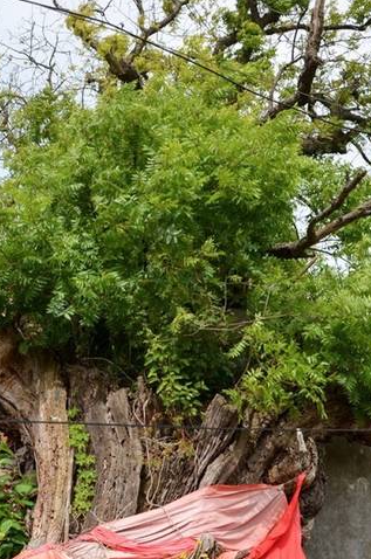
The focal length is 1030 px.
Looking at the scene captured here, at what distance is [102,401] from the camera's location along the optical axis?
9.47 meters

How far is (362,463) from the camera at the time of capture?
1142 cm

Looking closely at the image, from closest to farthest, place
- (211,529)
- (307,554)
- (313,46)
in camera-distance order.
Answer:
(211,529) < (307,554) < (313,46)

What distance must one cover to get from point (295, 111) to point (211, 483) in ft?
12.8

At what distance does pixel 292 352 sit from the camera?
865cm

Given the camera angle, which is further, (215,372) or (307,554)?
(307,554)

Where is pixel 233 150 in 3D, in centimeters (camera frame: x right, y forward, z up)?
(42, 904, 113)

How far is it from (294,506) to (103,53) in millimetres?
8642

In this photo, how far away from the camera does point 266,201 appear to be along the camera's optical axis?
929cm

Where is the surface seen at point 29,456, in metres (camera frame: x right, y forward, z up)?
(-1.49, 9.81, -1.70)

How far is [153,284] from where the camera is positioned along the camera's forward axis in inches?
354

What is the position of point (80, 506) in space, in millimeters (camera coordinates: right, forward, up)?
(-912, 8884, -1970)

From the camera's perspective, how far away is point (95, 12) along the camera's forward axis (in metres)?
17.1

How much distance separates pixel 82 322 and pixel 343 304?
2.29 meters

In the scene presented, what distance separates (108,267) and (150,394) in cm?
121

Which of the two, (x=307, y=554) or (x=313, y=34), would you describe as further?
(x=313, y=34)

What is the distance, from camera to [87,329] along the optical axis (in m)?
9.78

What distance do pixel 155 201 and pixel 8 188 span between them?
1.74 meters

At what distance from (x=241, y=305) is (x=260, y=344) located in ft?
2.85

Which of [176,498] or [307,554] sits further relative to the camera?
[307,554]

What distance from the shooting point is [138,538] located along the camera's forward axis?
825cm

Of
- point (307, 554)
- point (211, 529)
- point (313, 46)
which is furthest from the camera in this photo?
point (313, 46)

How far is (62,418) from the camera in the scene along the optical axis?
30.9ft
